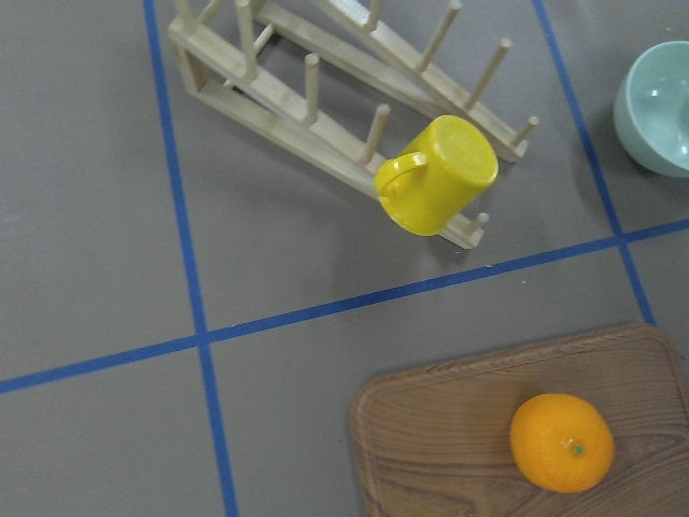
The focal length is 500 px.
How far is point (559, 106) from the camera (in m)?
0.50
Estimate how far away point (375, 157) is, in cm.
39.2
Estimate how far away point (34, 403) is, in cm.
39.2
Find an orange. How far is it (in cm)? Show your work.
Position in the image: (561, 438)
Edges: (562, 393), (562, 491)
Span in the image = 491 − 393 = 98 px
Real span ≈ 7.1 cm
Depth = focal length × real span / span in the image = 500 × 7.1 / 98 = 36.2 cm
